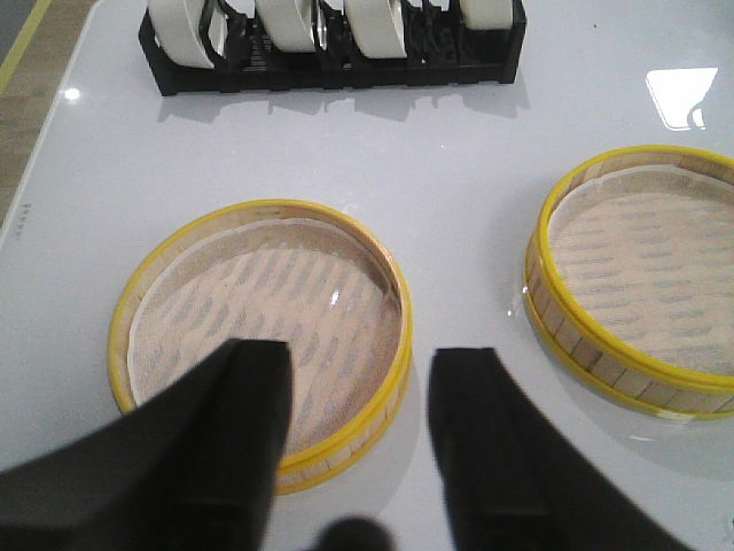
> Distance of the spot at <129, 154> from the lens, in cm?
59.3 cm
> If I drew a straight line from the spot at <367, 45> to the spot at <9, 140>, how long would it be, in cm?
157.7 cm
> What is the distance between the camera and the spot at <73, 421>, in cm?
44.0 cm
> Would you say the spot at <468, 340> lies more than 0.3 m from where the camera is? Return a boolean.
true
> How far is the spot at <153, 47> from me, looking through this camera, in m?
0.600 m
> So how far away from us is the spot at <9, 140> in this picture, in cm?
173.0 cm
